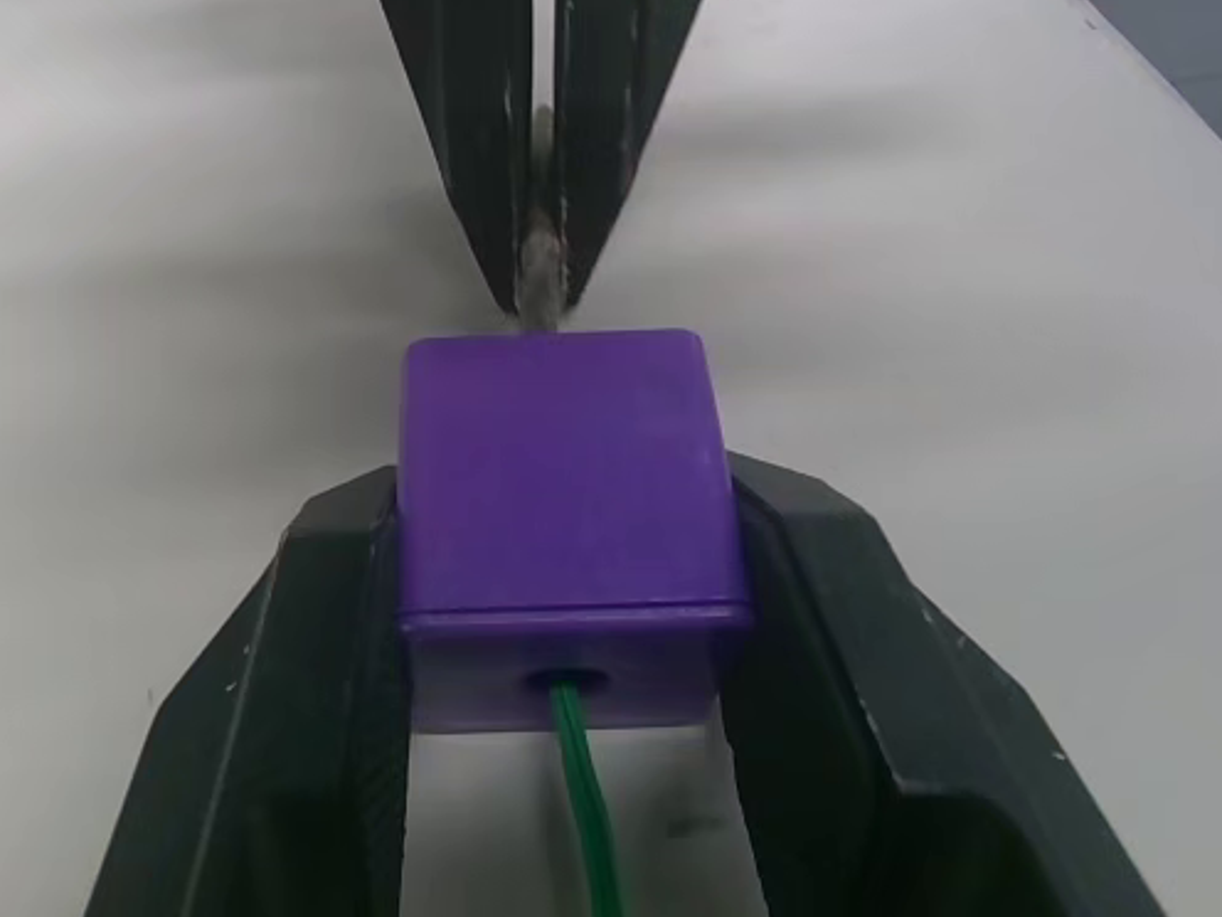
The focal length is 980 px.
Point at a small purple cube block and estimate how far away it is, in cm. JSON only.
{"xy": [567, 474], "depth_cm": 8.2}
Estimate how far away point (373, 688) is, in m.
0.068
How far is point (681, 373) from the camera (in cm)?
8.7
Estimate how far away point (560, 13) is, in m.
0.096
